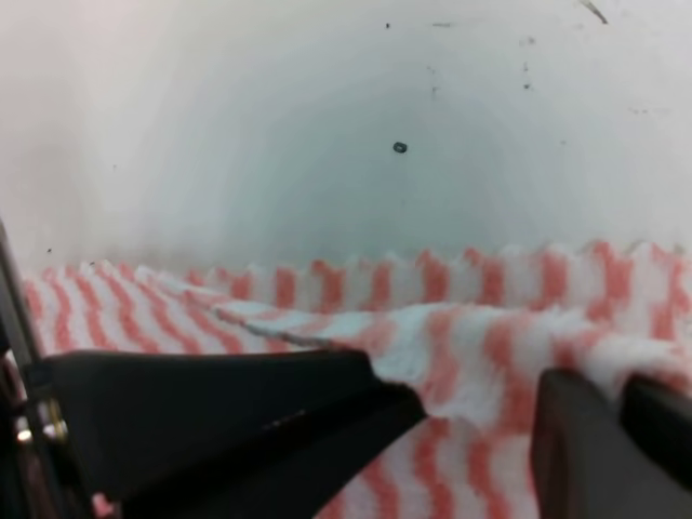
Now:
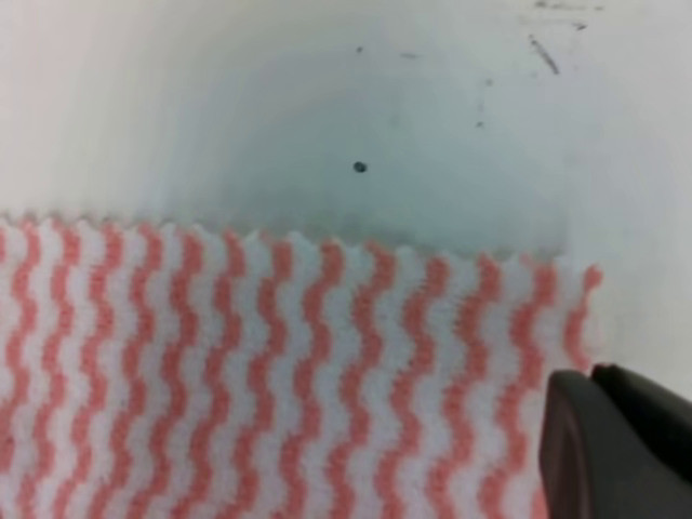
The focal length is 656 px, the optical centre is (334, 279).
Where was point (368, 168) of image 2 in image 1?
[410, 147]
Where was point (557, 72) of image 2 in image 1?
[606, 22]
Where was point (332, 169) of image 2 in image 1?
[372, 153]
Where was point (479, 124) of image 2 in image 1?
[527, 86]
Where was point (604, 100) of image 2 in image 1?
[664, 42]
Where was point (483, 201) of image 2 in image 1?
[540, 167]
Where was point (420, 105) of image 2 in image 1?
[460, 74]
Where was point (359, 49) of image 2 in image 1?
[390, 25]
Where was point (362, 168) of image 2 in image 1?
[404, 148]
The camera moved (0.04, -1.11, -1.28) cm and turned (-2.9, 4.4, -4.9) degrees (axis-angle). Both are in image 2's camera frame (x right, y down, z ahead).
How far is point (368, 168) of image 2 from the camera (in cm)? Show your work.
Match in image 1: (410, 147)
Lens distortion: small
With the camera's turn undone = (410, 147) rotated by (2.9, -4.4, 4.9) degrees = (372, 118)
Disparity in y = 118 − 168 = -50 px
Pixels from centre = 118 − 279 = -161 px
Depth = (focal length × move down − pixels from centre × move ahead) ÷ disparity = (656 × (-1.11) − (-161) × (-1.28)) ÷ (-50) = (-728.16 − 206.08) ÷ (-50) = -934.24 ÷ (-50) = 18.7 cm
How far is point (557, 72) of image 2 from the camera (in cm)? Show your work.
Match in image 1: (606, 22)
Lens distortion: small
With the camera's turn undone = (606, 22) rotated by (2.9, -4.4, 4.9) degrees = (575, 13)
Disparity in y = 13 − 72 = -59 px
Pixels from centre = 13 − 279 = -266 px
Depth = (focal length × move down − pixels from centre × move ahead) ÷ disparity = (656 × (-1.11) − (-266) × (-1.28)) ÷ (-59) = (-728.16 − 340.48) ÷ (-59) = -1068.64 ÷ (-59) = 18.1 cm
